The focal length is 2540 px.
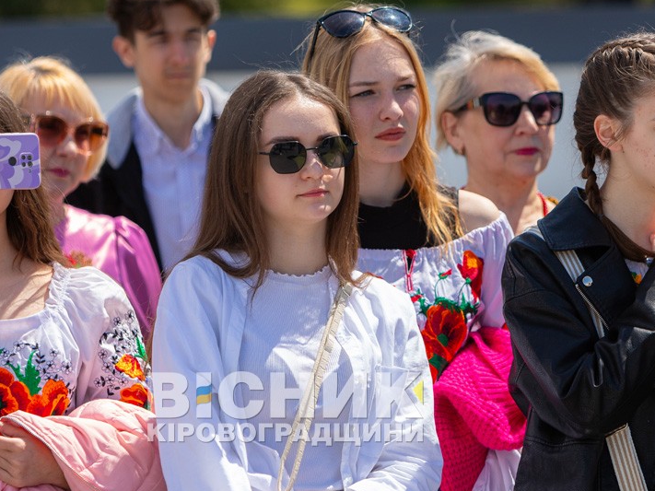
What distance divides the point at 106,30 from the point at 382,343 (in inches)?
347

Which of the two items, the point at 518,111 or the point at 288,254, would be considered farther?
the point at 518,111

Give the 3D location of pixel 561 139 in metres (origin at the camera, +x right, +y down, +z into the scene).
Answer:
(1.19, -0.54, 12.97)

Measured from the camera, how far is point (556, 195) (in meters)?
12.5

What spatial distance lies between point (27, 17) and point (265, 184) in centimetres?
2420

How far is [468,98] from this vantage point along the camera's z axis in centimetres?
788

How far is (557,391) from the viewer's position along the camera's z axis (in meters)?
5.32

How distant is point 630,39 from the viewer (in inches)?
231

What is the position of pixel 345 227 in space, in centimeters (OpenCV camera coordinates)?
(4, -4, 597)

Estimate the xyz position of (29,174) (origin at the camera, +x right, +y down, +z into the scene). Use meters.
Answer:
(-0.71, -0.17, 6.03)

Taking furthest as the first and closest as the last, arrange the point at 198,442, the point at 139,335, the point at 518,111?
the point at 518,111 → the point at 139,335 → the point at 198,442

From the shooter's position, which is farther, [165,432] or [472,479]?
[472,479]

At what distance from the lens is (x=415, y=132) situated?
690cm

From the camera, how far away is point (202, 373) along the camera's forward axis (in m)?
5.36

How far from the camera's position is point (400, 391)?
564 cm

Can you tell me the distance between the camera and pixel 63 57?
1402 cm

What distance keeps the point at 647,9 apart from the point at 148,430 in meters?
9.97

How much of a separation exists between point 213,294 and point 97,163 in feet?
11.4

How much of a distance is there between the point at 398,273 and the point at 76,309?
89cm

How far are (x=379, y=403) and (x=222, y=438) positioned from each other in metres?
0.41

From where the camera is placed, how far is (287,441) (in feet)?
17.7

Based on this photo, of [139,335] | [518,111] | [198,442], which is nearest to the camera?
[198,442]

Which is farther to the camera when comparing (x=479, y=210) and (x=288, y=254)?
(x=479, y=210)
